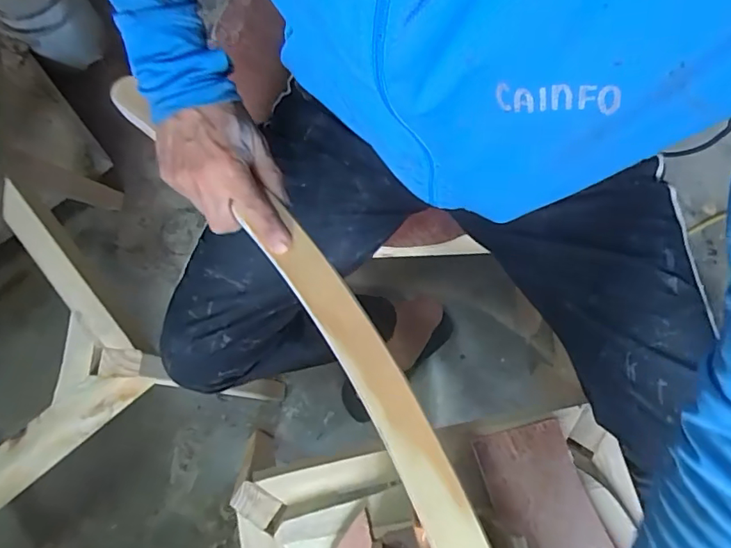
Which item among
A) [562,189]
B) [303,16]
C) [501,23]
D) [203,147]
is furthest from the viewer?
[203,147]

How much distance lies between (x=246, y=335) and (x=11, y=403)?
671mm

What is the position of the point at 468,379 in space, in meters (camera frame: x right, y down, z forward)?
(0.198, 0.202, 0.980)

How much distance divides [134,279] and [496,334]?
0.74 m

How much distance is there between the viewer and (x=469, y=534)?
358 mm

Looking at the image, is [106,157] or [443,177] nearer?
[443,177]

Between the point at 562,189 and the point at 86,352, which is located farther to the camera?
the point at 86,352

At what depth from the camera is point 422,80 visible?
253 mm

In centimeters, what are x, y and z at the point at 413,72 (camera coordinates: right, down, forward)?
(2.3, -9.6, 24.7)

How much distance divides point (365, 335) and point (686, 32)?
0.29 metres

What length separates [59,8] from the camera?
1137 mm

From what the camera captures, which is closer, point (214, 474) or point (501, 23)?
point (501, 23)

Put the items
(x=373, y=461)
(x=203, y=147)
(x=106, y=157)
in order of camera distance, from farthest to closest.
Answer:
(x=106, y=157) > (x=373, y=461) > (x=203, y=147)

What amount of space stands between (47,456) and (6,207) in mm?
341

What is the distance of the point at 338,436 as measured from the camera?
37.61 inches

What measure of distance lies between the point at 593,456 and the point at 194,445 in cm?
71.6

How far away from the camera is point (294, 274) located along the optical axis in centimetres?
43.5

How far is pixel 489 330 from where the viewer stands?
1.00m

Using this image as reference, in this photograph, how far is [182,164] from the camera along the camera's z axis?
44.8 cm

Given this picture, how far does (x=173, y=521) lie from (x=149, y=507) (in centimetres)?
5.1

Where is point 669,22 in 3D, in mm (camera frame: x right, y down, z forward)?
(107, -89, 182)

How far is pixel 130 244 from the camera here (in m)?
1.09

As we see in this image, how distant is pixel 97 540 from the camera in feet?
2.93
